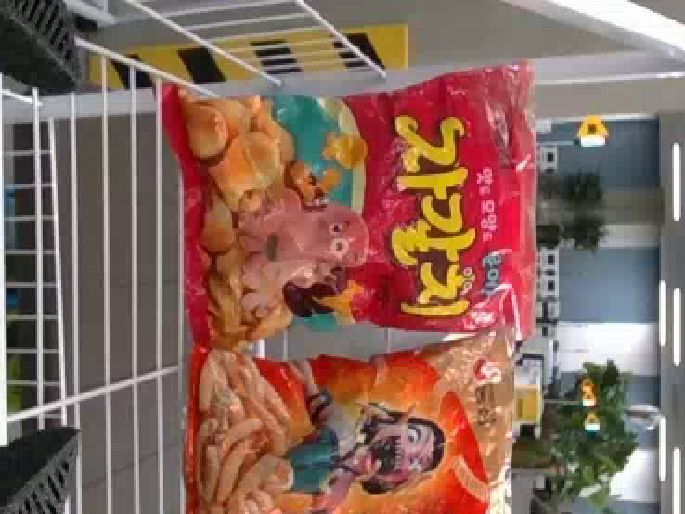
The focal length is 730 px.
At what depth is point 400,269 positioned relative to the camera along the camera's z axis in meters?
0.424

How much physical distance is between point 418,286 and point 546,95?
1.553m

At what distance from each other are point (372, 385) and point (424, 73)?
205mm

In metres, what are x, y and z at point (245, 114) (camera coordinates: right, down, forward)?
(-0.055, -0.082, 0.422)

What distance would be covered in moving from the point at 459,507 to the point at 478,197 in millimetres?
193

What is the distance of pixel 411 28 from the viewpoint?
1542mm

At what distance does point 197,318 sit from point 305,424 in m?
0.090

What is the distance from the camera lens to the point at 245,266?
42.8 centimetres

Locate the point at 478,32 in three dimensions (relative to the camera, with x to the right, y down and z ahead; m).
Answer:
(0.280, -0.463, 1.495)

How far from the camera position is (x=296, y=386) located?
1.460 ft

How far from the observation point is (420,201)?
1.385ft

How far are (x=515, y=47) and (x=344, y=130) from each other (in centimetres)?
116.0

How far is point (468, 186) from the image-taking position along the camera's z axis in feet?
1.415

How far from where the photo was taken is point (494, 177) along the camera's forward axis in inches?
17.22

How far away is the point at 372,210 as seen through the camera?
0.419m

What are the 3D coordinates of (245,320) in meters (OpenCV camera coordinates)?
(-0.058, 0.038, 0.440)

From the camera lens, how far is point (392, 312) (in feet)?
1.473

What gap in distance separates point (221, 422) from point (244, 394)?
0.066 feet
